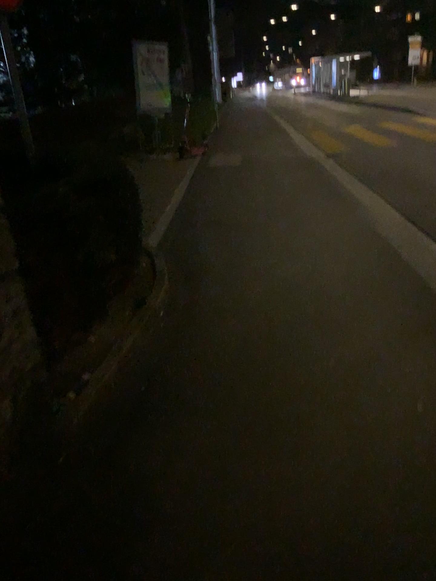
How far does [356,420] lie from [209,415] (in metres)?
0.67

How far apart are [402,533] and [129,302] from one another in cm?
213

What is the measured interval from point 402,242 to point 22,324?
146 inches

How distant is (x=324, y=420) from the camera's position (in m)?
2.18

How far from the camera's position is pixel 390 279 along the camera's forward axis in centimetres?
369

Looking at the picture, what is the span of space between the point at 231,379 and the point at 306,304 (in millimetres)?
1040

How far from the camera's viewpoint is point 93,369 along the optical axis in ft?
8.23

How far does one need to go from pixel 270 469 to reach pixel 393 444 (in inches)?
21.2

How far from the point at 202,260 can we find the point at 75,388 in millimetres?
2026

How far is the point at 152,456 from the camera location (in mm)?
2006

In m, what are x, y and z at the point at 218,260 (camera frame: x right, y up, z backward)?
(0.01, 0.20, -4.16)

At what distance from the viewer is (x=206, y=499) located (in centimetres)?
179

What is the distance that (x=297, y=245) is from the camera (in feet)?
14.7

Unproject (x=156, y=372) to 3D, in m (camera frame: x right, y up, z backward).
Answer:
(-0.32, -0.47, -2.60)

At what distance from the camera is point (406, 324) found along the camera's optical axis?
9.86 ft

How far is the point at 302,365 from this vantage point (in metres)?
2.62

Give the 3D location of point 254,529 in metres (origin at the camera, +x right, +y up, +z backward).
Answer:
(0.13, -0.84, -1.66)

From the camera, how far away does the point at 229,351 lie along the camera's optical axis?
9.13 feet
